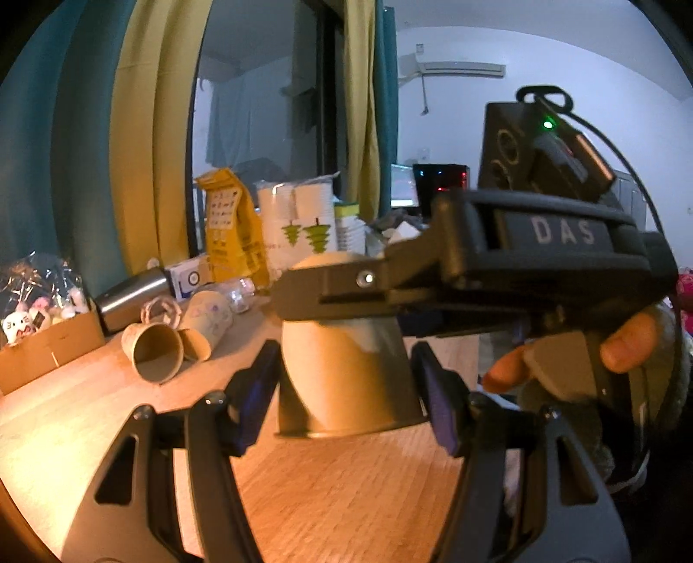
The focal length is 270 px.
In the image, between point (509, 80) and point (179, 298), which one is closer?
point (179, 298)

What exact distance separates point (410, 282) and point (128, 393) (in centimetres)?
33.2

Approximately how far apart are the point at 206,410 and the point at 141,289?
1.456ft

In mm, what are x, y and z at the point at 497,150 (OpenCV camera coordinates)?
(80, -68, 110)

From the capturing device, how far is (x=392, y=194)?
1.572 meters

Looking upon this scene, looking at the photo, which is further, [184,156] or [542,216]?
[184,156]

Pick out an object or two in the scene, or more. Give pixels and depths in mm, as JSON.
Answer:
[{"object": "wooden table", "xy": [325, 498], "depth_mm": 139}, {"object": "tan paper cup", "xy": [347, 368], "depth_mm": 89}]

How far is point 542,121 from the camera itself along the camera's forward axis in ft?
0.244

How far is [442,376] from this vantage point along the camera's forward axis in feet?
0.285

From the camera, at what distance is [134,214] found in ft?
1.215

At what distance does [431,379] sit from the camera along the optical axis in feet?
0.291

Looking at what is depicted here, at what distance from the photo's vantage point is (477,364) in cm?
27.8

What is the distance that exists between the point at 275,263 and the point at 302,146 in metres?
1.052

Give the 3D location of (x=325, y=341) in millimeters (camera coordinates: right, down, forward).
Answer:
(-7, 22, 94)

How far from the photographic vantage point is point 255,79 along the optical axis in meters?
1.160

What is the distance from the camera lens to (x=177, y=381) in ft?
0.827

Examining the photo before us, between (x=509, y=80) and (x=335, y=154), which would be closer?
(x=335, y=154)

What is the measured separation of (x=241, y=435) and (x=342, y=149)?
1.372 meters
